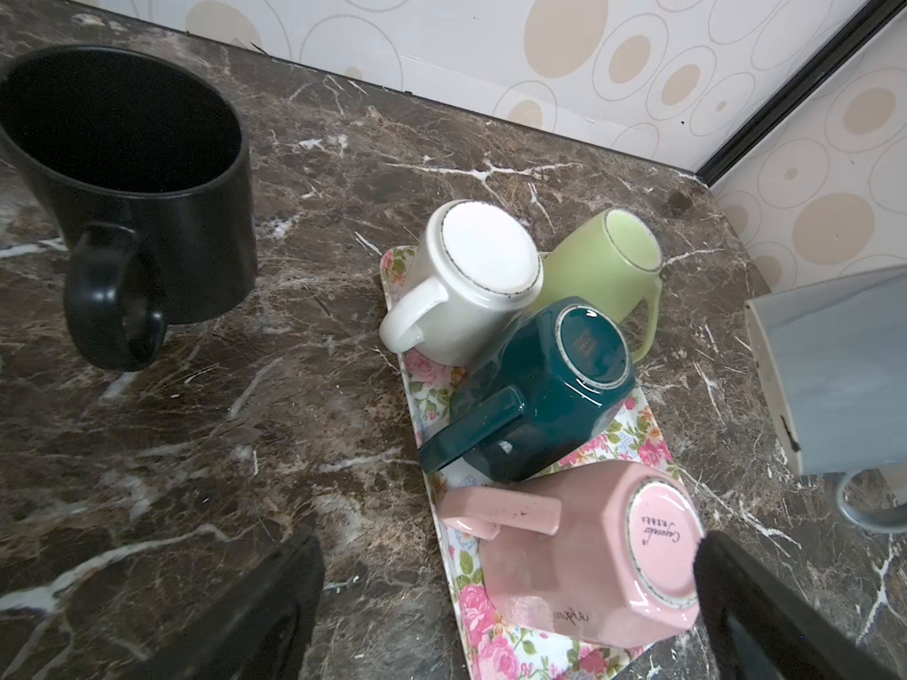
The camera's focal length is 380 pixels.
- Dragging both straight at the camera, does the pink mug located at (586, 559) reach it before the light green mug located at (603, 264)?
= yes
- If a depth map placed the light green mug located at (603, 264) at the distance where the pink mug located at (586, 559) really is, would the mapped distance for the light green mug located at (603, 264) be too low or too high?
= too low
